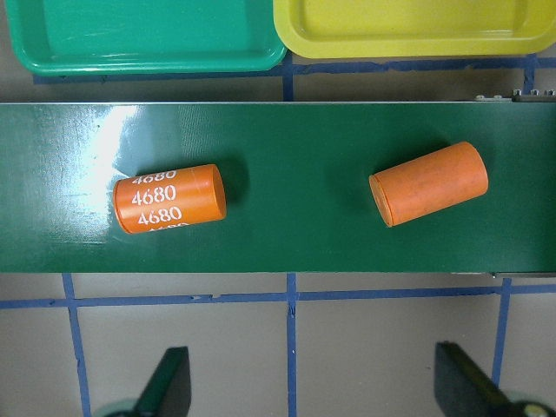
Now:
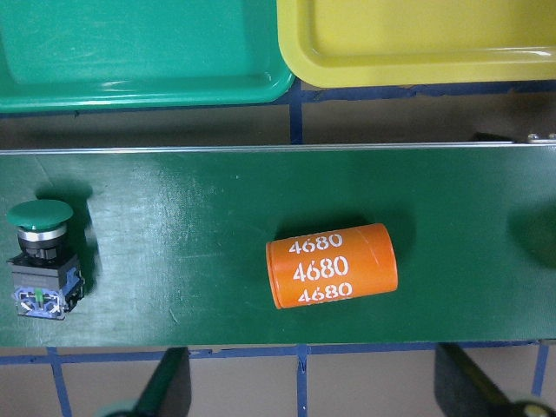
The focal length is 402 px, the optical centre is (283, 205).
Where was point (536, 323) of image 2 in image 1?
[488, 257]
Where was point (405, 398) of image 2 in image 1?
[383, 343]
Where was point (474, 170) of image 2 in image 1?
[432, 123]
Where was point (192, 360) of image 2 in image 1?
[194, 305]
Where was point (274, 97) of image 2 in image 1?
[268, 67]
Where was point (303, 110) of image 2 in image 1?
[294, 81]
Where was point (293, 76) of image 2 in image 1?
[285, 49]
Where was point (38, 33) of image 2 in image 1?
[75, 12]
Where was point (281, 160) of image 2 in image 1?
[275, 112]
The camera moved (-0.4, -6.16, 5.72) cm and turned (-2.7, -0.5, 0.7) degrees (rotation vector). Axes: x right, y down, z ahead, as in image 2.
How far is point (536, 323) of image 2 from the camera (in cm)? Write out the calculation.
Match in image 1: (488, 257)
Lens distortion: small
With the camera's turn undone = (488, 257) rotated by (2.7, 0.5, -0.7) degrees = (492, 236)
Disparity in y = 236 - 323 = -87 px
Pixels from centre = 236 - 205 = 31 px
Depth = (focal length * move down - pixels from centre * move ahead) / disparity = (402 * (-6.16) - 31 * 5.72) / (-87) = (-2476.32 - 177.32) / (-87) = -2653.64 / (-87) = 30.5 cm
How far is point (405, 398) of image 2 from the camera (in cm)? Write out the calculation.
Match in image 1: (383, 343)
Lens distortion: small
With the camera's turn undone = (383, 343) rotated by (2.7, 0.5, -0.7) degrees = (387, 321)
Disparity in y = 321 - 398 = -77 px
Pixels from centre = 321 - 205 = 116 px
Depth = (focal length * move down - pixels from centre * move ahead) / disparity = (402 * (-6.16) - 116 * 5.72) / (-77) = (-2476.32 - 663.52) / (-77) = -3139.84 / (-77) = 40.8 cm
